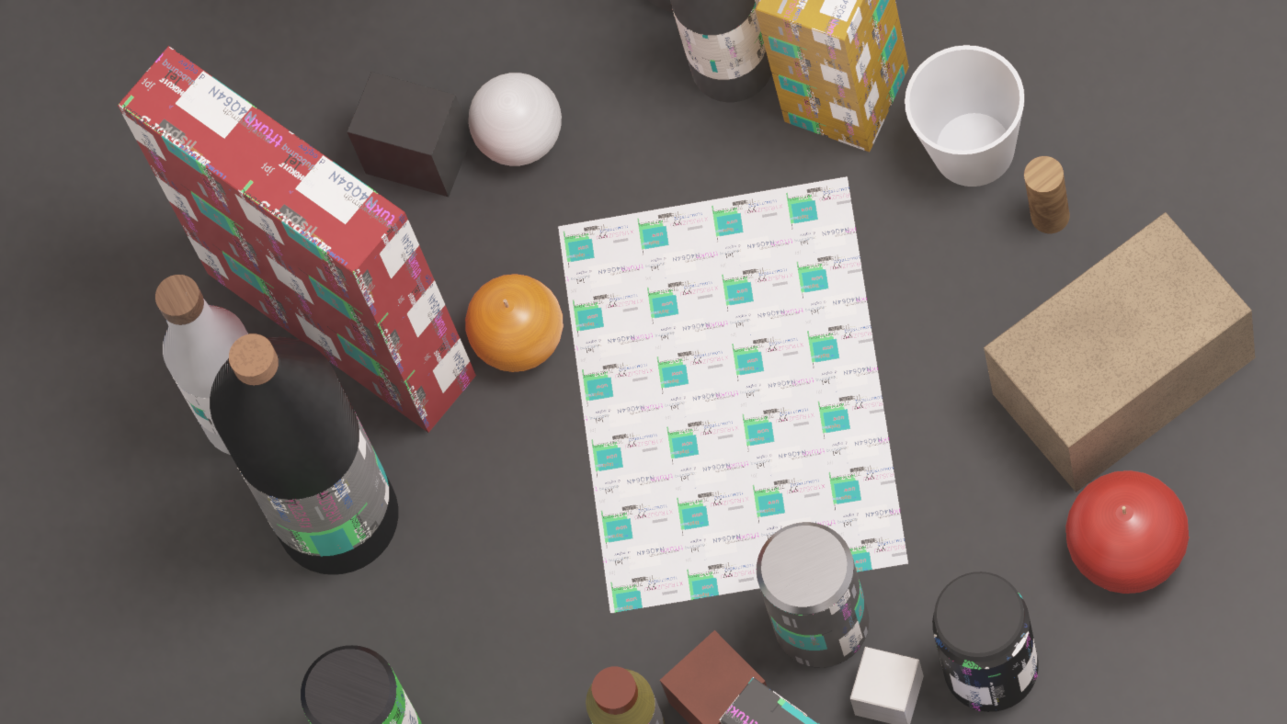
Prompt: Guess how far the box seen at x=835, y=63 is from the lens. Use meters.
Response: 3.80 metres

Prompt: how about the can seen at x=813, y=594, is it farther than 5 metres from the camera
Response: no

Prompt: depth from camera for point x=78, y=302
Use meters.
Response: 3.97 metres

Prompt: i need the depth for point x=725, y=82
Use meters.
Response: 3.93 metres

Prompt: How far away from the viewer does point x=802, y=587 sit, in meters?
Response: 3.69 metres

